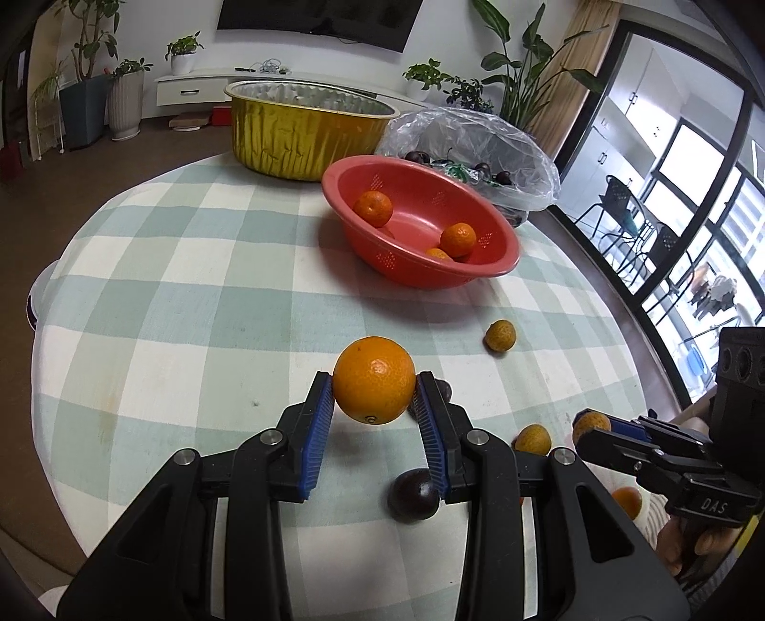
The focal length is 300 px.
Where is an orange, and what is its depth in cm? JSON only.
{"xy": [374, 380], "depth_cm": 10.8}
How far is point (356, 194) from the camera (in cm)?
29.4
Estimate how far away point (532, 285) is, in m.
0.33
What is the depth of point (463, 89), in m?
1.66
